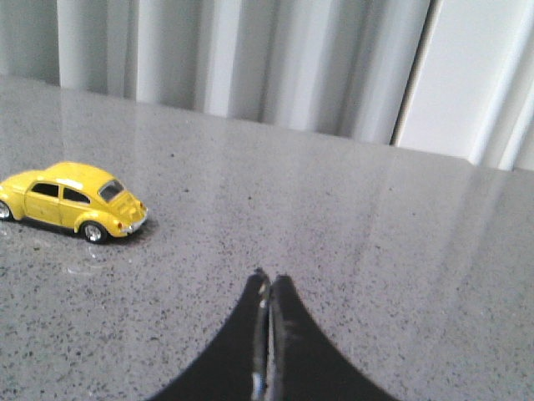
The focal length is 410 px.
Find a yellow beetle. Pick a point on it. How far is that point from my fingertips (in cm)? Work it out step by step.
Where the fingertips would meet: pixel (272, 302), depth ≈ 11.7 cm
Yellow beetle: pixel (78, 196), depth ≈ 27.8 cm
Ahead = object depth - fingertip depth = 27.8 - 11.7 = 16.1 cm
Right of the fingertips ≈ -13.0 cm
Down from the fingertips ≈ -2.8 cm
Distance = √(ahead² + right² + down²) = √(16.1² + (-13.0)² + (-2.8)²) = 20.9 cm
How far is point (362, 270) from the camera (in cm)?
30.9
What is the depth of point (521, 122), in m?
0.60
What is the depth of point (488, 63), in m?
0.59
